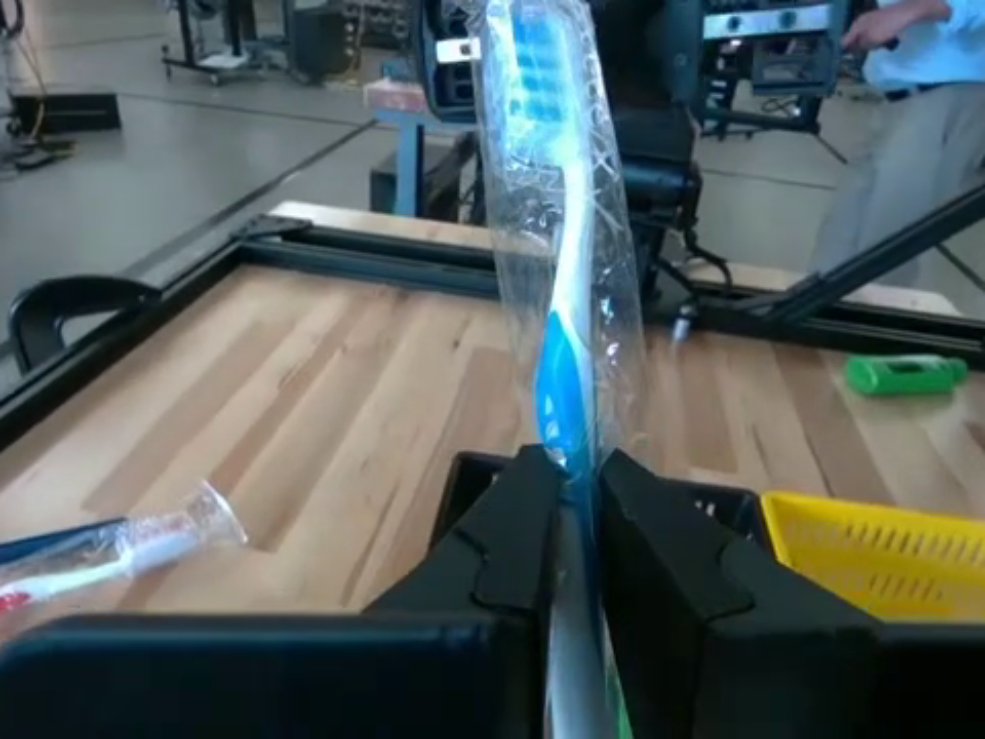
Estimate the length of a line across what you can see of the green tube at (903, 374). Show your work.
True size: about 10.3 cm
Opposite edges: (846, 377), (965, 372)
Size in pixels = sqrt((965 - 846)^2 + (377 - 372)^2) = 119 px
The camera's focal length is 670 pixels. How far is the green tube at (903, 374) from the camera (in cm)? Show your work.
Distance = focal length * true size / size in pixels = 670 * 10.3 / 119 = 58.0 cm
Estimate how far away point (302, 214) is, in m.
0.766
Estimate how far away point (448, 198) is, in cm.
221.9
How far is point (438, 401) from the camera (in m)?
0.474
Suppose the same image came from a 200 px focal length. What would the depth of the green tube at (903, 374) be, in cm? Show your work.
Distance = focal length * true size / size in pixels = 200 * 10.3 / 119 = 17.3 cm
